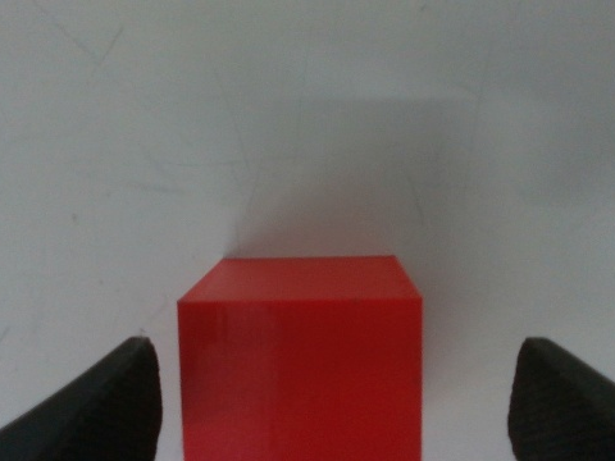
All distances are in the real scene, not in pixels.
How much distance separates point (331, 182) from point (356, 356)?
6.4 centimetres

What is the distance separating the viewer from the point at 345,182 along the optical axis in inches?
6.53

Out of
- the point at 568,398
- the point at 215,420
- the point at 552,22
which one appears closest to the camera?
the point at 568,398

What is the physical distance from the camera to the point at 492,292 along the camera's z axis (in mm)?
170

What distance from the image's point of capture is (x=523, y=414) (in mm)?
113

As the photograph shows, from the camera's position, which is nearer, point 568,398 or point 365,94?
point 568,398

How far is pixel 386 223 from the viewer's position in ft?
0.548

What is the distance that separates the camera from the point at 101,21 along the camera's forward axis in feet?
0.532

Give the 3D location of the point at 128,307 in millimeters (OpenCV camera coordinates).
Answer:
(-53, 23, 172)

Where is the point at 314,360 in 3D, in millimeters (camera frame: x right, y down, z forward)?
(1, 26, 116)

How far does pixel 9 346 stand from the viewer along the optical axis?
174mm

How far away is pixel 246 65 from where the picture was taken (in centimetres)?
16.1

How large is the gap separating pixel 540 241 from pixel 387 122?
0.056 meters

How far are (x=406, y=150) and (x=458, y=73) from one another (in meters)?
0.025

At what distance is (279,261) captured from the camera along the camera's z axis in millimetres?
161

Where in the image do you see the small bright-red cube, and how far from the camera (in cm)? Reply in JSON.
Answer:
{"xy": [300, 356], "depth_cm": 11.6}

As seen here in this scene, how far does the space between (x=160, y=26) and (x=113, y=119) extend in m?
0.029
